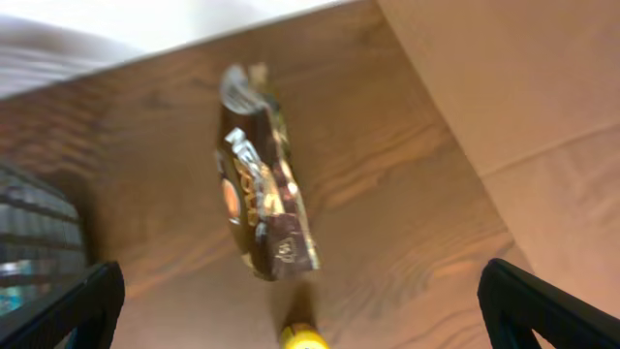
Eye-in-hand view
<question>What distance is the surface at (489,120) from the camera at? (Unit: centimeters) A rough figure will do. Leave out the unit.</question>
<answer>49</answer>
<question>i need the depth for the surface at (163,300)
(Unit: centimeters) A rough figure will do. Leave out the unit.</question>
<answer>43</answer>
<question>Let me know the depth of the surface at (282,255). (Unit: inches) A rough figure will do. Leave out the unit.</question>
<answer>12</answer>
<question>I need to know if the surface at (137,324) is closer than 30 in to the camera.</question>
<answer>yes</answer>
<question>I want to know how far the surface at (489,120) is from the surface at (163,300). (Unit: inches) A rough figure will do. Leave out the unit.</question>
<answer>22</answer>
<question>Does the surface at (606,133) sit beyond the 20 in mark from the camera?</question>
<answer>no</answer>
